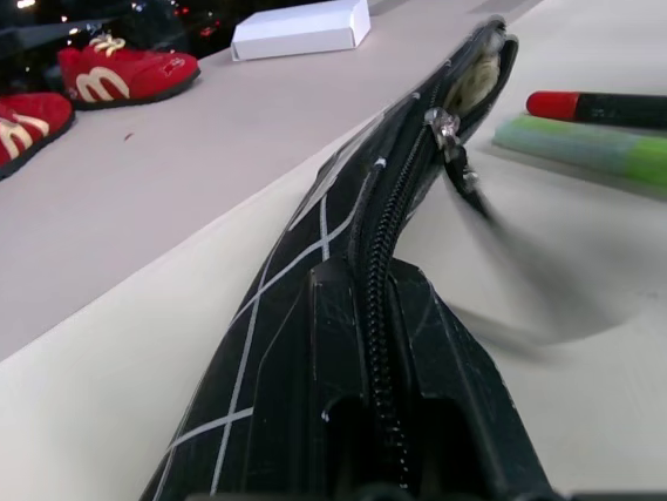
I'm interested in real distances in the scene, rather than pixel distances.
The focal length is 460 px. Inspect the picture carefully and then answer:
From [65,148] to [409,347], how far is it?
0.497 metres

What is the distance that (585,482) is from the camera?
0.436 feet

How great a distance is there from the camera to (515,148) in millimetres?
276

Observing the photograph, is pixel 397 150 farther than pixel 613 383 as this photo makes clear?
No

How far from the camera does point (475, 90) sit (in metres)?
0.143

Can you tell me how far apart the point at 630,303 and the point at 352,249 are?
5.67 inches

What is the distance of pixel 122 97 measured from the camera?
20.58 inches

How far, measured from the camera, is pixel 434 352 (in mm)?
66

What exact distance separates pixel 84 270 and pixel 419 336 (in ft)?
0.832

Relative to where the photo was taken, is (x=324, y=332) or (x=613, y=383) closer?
(x=324, y=332)

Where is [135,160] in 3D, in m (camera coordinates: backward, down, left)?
(-0.394, -0.079, 0.172)

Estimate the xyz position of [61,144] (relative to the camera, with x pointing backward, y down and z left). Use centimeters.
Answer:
(-46.6, -11.0, 28.1)

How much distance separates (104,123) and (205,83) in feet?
0.421

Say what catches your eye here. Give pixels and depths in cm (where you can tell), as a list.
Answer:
- red marker [616, 108]: 27.3 cm
- light-green highlighter [604, 153]: 23.9 cm
- grid pouch [334, 259]

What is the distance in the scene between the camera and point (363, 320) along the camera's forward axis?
72 mm

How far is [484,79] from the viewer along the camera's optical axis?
0.477ft

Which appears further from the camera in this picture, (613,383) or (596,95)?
(596,95)

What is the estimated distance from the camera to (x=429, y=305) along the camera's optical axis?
7.5 cm
